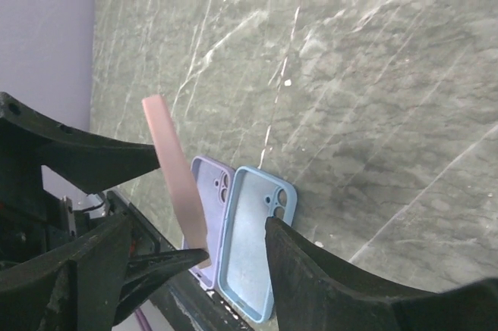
[request] how much further does the gripper need to advance to be level with the purple case seen at (208, 190)
[A] 7.5 centimeters [B] 16.1 centimeters
[reply] B
[request] To get my fingers lined up with the blue case seen at (256, 242), which way and how far do I move sideways?
[A] right by 5.3 centimeters [B] left by 5.3 centimeters
[reply] A
[request] Along the approach direction, how far is the blue case seen at (256, 242) past the fingertips?
[A] 5.1 centimeters [B] 8.5 centimeters
[reply] B
[request] The gripper needs to line up with the purple case seen at (208, 190); what side-to-side move does that take? In cm, please.
[reply] Right by 0.4 centimeters
